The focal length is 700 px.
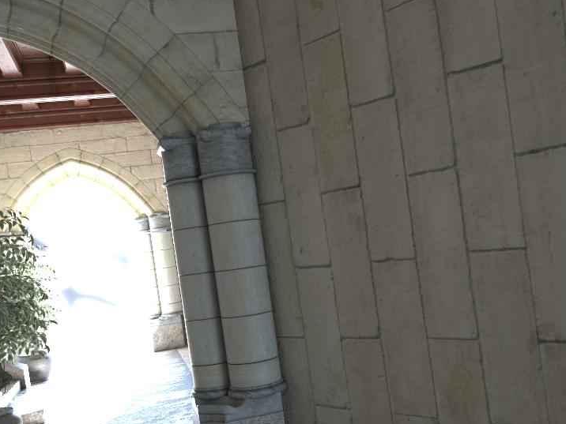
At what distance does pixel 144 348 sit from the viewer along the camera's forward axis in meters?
9.48

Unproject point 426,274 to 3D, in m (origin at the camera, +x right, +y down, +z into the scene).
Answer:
(0.59, 0.26, 2.83)

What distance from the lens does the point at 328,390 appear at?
3307mm

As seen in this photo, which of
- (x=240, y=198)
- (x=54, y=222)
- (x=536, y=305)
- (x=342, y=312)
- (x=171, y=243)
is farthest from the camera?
(x=54, y=222)

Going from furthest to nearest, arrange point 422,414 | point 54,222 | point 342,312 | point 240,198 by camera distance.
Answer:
point 54,222
point 240,198
point 342,312
point 422,414

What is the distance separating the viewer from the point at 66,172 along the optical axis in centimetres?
905

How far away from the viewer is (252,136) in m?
3.59

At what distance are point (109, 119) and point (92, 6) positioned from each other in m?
5.69

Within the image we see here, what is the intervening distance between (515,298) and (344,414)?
3.63 feet

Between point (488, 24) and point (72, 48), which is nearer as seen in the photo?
point (488, 24)

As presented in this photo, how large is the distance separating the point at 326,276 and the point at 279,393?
2.12 ft

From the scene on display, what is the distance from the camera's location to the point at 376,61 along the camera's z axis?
2.96 metres

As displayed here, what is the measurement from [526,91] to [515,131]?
141 millimetres

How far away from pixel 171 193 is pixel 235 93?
59cm

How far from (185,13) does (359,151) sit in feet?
3.68

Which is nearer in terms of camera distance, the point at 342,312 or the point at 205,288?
the point at 342,312

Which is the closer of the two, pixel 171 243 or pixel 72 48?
pixel 72 48

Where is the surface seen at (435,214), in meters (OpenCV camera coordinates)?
(0.61, 0.01, 2.79)

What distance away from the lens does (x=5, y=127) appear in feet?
28.4

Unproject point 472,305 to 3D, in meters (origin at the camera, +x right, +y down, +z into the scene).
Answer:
(0.74, 0.36, 2.68)

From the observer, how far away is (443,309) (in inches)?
110

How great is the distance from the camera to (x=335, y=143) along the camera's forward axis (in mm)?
3167

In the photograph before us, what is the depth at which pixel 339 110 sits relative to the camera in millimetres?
3139
